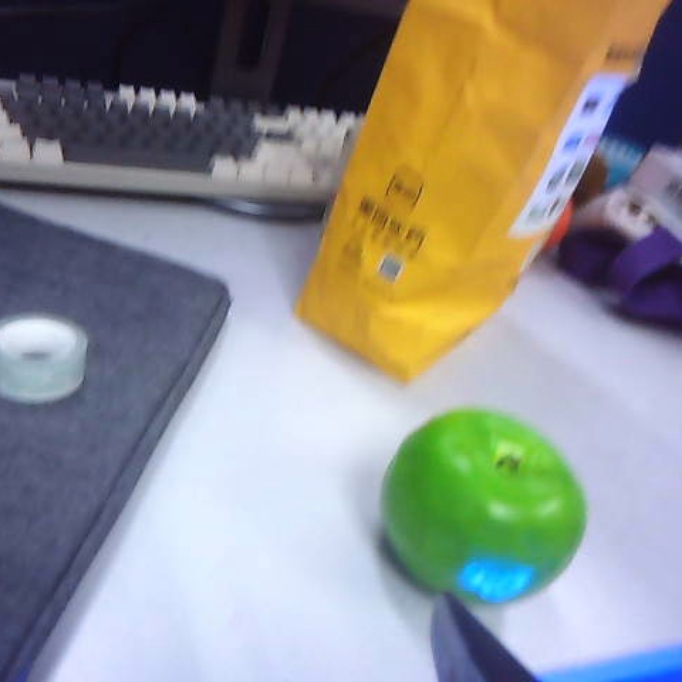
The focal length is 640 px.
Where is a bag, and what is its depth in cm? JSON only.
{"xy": [449, 183], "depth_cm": 34.3}
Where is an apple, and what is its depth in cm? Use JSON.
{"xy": [480, 500], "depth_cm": 24.6}
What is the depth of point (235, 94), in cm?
64.1
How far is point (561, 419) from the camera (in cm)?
41.7
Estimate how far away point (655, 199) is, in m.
0.59
